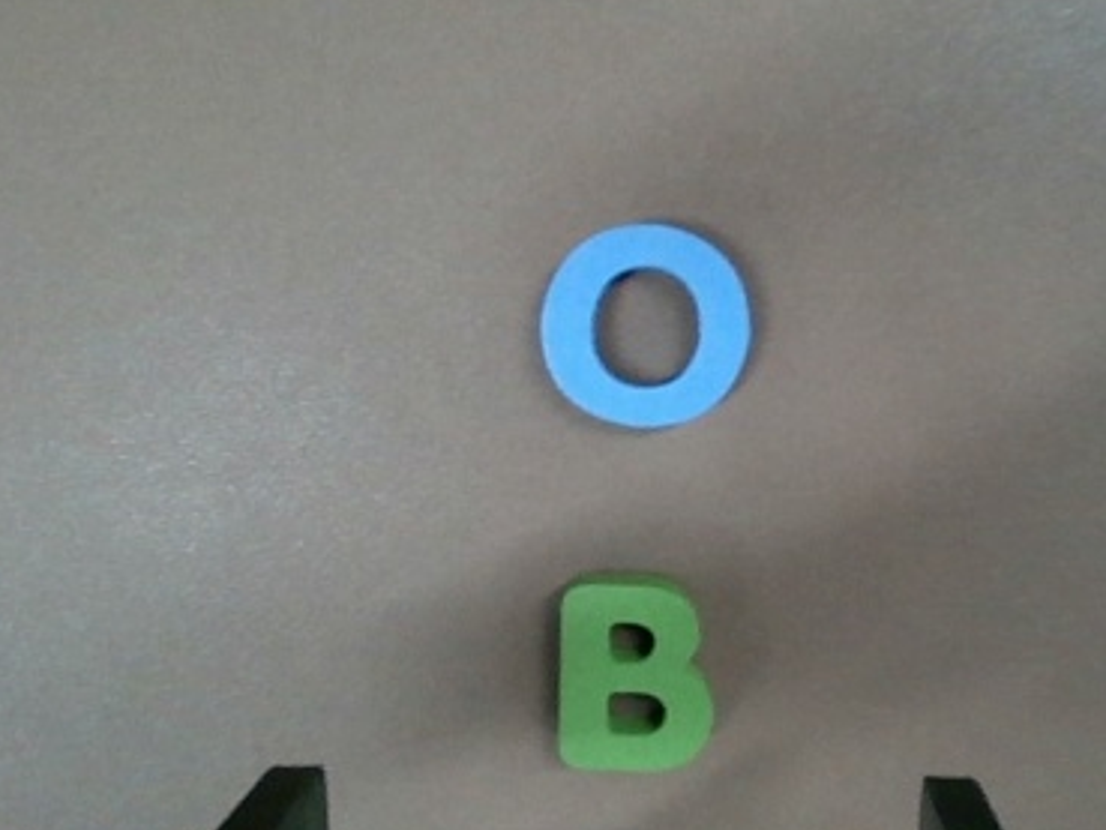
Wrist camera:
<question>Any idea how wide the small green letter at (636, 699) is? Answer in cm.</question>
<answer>Around 2.3 centimetres</answer>
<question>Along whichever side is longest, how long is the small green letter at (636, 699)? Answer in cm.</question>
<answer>Around 3.3 centimetres</answer>
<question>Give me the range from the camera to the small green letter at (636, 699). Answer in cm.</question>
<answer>Around 19.7 centimetres</answer>
